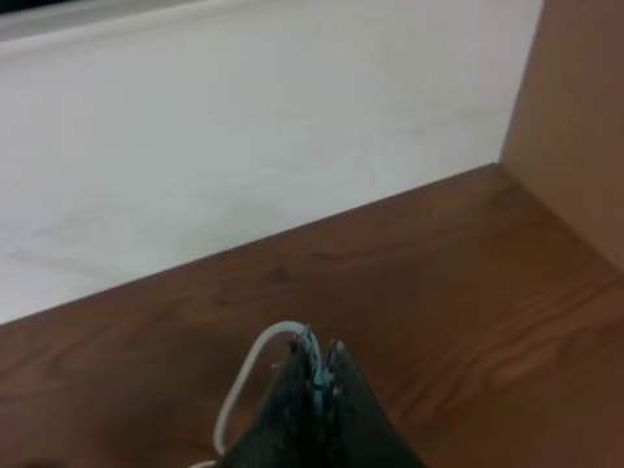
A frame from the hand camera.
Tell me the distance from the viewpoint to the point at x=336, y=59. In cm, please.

Approx. 53.7 centimetres.

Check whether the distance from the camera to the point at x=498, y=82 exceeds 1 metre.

No.

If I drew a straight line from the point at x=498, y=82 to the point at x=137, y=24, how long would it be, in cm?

Approx. 53.4 centimetres.

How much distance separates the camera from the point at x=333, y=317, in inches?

Approx. 23.4 inches.

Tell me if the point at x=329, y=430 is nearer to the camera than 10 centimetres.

Yes.

